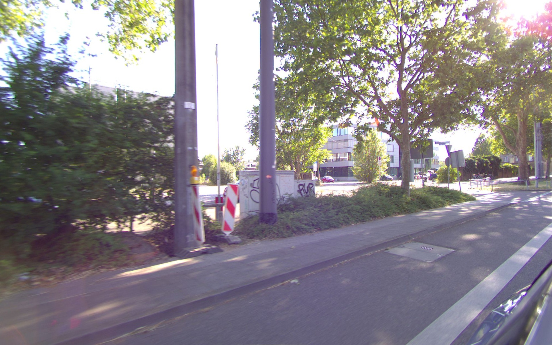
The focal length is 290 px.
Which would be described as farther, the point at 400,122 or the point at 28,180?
the point at 400,122

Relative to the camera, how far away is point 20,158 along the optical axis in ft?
13.0

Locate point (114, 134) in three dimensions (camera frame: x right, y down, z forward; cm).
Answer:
(-260, -56, 470)

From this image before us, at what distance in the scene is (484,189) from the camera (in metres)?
23.8

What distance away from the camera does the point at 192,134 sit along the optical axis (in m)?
5.74

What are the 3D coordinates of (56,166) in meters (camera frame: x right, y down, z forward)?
(-3.38, -0.05, 4.48)

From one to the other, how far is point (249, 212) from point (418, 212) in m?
6.20

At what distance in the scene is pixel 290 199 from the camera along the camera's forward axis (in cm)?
935

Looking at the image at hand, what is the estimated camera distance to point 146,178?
6.22m

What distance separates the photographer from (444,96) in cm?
1044

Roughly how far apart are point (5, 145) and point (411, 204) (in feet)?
37.8

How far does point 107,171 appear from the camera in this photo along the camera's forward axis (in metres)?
5.21

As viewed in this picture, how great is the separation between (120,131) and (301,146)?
21889 mm

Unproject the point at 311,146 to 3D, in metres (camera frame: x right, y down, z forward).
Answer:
(3.81, -2.15, 27.66)

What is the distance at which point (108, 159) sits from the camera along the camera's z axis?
5.46 metres

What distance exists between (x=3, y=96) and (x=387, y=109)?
40.5ft

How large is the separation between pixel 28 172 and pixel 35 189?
30cm

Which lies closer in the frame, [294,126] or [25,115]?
[25,115]

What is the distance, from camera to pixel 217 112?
885 cm

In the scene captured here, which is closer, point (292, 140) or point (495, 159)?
point (292, 140)

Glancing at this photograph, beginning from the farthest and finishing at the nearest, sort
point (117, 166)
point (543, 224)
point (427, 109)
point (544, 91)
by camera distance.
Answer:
point (544, 91) > point (427, 109) > point (543, 224) > point (117, 166)

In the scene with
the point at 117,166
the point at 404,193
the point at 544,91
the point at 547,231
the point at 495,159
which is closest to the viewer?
the point at 117,166

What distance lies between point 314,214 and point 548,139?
49.4 m
